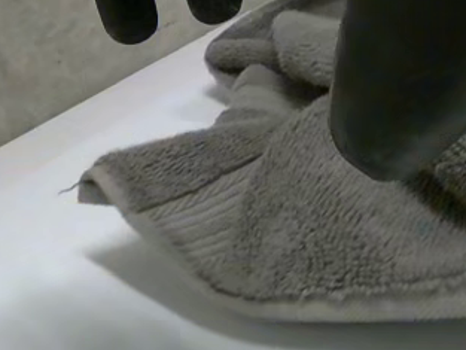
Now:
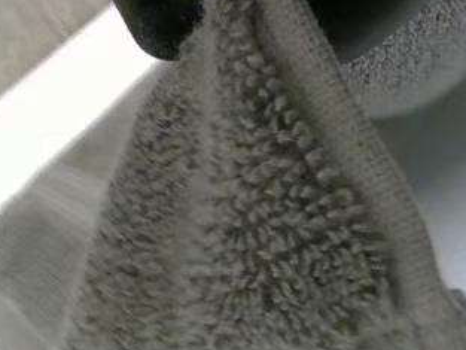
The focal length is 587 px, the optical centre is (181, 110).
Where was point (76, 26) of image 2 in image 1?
[8, 135]
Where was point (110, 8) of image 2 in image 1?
[52, 121]
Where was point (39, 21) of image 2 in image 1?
out of view
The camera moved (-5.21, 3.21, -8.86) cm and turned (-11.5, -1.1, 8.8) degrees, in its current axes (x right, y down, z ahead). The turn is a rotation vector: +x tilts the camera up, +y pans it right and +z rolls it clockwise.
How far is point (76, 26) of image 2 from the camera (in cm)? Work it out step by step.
In image 1: (8, 135)
Lens distortion: small
Without the rotation = (8, 135) rotated by (11.5, 1.1, -8.8) degrees = (16, 43)
Parallax in x = 16 - 76 = -60 px
Pixels from centre = 16 - 181 = -165 px
Depth = (focal length · move right - pixels from centre · move ahead) / parallax = (587 · (-5.21) - (-165) · (-8.86)) / (-60) = (-3058.27 - 1461.9) / (-60) = -4520.17 / (-60) = 75.3 cm
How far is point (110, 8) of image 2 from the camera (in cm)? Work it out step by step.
In image 1: (52, 121)
Lens distortion: small
Without the rotation = (52, 121) rotated by (11.5, 1.1, -8.8) degrees = (56, 22)
Parallax in x = 56 - 110 = -54 px
Pixels from centre = 56 - 181 = -125 px
Depth = (focal length · move right - pixels from centre · move ahead) / parallax = (587 · (-5.21) - (-125) · (-8.86)) / (-54) = (-3058.27 - 1107.5) / (-54) = -4165.77 / (-54) = 77.1 cm
